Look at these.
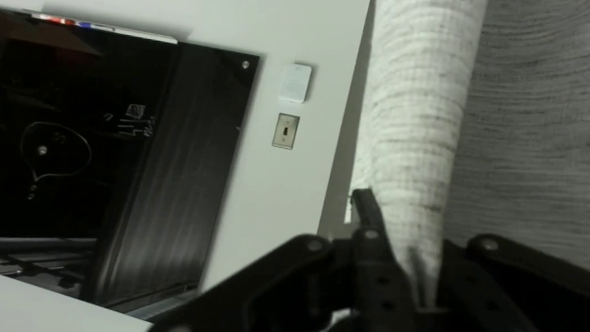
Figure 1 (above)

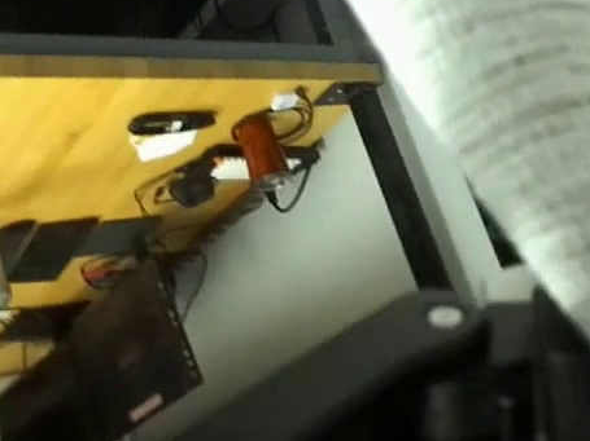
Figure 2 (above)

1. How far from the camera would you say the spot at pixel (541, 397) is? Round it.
0.1 m
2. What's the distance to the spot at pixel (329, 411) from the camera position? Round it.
0.1 m
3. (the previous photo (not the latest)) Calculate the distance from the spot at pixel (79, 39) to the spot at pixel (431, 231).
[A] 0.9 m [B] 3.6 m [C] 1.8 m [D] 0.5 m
C
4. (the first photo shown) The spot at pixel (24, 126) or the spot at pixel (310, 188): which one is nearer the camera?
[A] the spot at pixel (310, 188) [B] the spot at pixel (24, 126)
A
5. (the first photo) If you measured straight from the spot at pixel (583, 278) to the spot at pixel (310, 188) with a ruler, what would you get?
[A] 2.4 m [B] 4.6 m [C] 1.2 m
C
